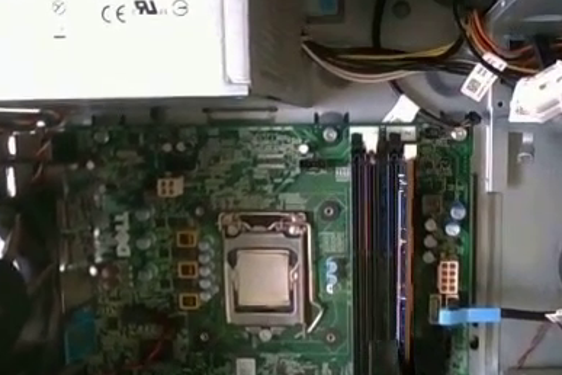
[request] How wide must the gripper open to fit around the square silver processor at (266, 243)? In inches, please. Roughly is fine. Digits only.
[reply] 2
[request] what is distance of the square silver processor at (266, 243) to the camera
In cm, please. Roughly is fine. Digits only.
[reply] 33
